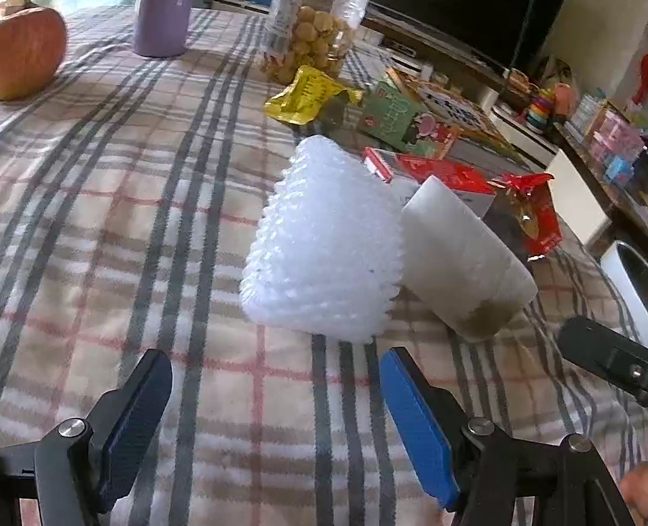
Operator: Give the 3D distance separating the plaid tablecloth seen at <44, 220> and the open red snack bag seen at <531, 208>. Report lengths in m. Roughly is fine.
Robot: 0.32 meters
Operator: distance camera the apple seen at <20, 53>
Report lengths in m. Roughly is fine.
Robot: 0.18 meters
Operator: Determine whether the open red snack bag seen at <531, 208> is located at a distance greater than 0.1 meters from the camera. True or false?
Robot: true
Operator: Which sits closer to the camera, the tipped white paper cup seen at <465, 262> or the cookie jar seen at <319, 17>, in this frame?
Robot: the tipped white paper cup
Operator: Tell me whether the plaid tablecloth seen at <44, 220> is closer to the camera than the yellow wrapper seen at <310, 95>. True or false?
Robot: true
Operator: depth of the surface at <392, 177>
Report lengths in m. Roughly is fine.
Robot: 0.19 meters
